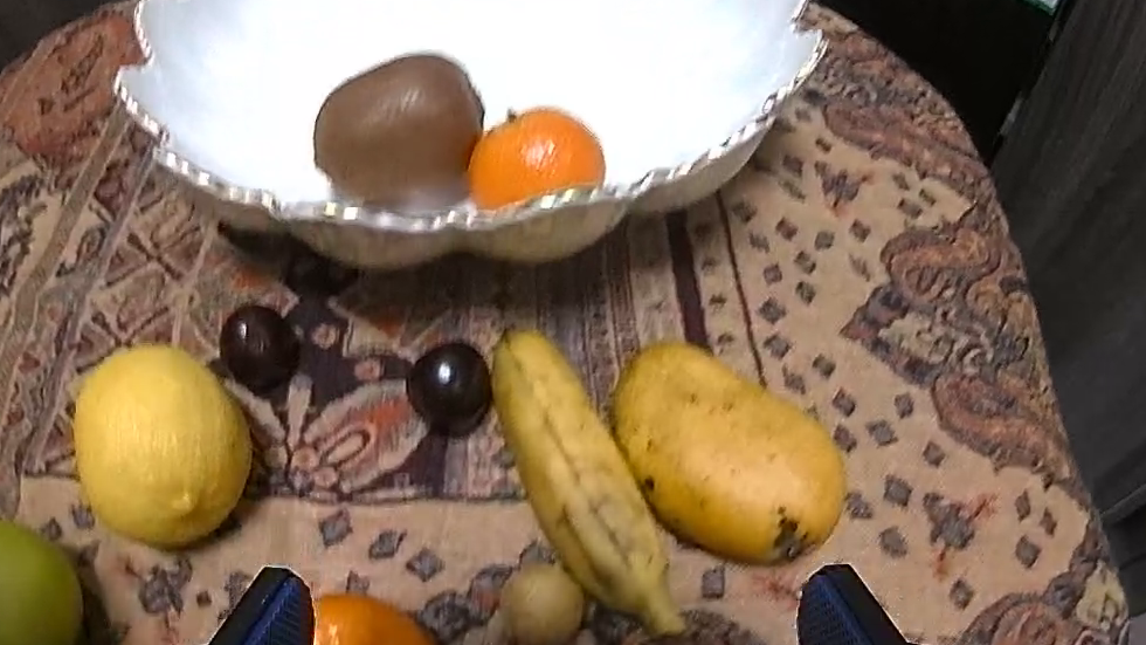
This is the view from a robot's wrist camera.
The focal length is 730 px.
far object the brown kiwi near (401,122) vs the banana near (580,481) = brown kiwi
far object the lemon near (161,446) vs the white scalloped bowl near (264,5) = white scalloped bowl
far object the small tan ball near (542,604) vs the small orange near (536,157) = small orange
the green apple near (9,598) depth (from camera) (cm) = 15
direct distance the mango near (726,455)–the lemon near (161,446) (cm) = 15
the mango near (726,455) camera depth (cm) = 19
